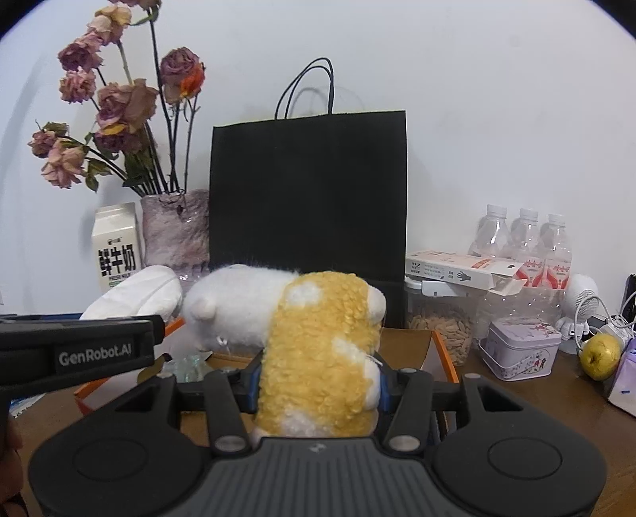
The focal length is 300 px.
(1) 0.21 meters: is the point at (356, 346) farther than that from the camera?
Solution: No.
(2) Depth reading at the point at (158, 68)? Measure in metres. Tell me briefly.
Solution: Roughly 0.241 meters.
(3) which one closer to camera, the point at (286, 288) or the point at (475, 286)? Tell me briefly.
Solution: I'd say the point at (286, 288).
(4) i need the depth for the point at (123, 150)
Measure in metres. Tell me briefly.
Solution: The depth is 0.286 meters.
(5) depth check: the point at (565, 323) vs the point at (287, 405), which is farther
Tell me briefly.
Solution: The farther one is the point at (565, 323).
(6) What is the distance between the point at (286, 288) and the point at (356, 346), measured point to point? Measure in metres. Tell me briefly.
Solution: It's about 0.047 meters.
